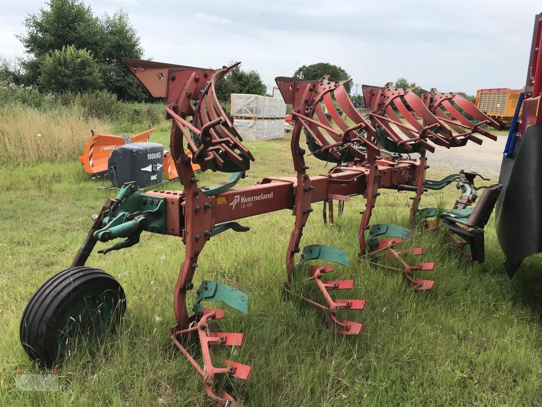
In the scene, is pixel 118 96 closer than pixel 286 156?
No

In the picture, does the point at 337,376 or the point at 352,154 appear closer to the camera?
the point at 337,376

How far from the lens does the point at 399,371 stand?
2.56 meters

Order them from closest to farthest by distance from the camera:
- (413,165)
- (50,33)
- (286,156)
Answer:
(413,165) → (286,156) → (50,33)

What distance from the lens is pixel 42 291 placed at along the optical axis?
2189mm

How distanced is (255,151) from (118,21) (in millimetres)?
26463

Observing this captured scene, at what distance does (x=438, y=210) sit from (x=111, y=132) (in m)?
11.2

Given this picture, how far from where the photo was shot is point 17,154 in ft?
28.2

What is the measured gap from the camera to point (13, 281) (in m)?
3.67

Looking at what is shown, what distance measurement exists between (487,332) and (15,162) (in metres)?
8.97

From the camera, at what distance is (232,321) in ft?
9.05

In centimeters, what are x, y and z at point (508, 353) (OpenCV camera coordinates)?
(165, 104, 280)

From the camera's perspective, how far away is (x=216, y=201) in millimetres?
2508

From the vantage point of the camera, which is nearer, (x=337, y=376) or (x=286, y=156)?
(x=337, y=376)

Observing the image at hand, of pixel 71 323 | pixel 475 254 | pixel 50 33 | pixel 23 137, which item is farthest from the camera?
pixel 50 33

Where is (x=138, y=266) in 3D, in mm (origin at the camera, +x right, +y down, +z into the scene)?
(-1264, 599, 3846)

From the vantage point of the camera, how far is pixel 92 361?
221cm

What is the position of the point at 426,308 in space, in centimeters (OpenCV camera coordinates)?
(130, 88, 337)

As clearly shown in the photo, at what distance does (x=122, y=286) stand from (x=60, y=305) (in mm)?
1279

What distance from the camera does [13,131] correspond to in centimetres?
884

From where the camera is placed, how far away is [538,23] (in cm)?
322

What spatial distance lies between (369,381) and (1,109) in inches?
422

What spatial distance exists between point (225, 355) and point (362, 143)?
2068 millimetres
